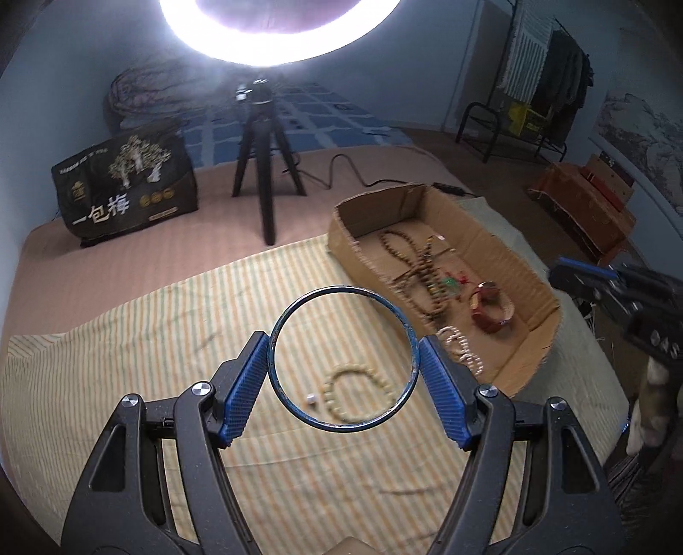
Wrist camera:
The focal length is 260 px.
### From the camera, how far is the spot at pixel 171,212? [cm] A rough figure will do. Format: JSON
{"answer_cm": 33}

### please estimate depth for the striped cloth at 170,324
[cm] A rough figure will do. Format: JSON
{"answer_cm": 23}

### Need depth of the clothes rack at 533,102 from the camera. [cm] A rough figure will do. Format: JSON
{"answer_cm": 145}

### Checking: how far is the loose pearl at 311,399 from my camera right now? [cm] A rough figure will do. Format: JSON
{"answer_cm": 20}

### Guess how far the black printed bag at 124,183 is from the lens. [cm] A rough figure will do. Format: JSON
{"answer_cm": 26}

### What is the depth value of the spot at pixel 165,90? [cm] A rough figure will do. Format: JSON
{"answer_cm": 63}

### closer one? the black tripod at 264,162 / the spot at pixel 208,227
Format: JSON
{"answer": "black tripod at 264,162"}

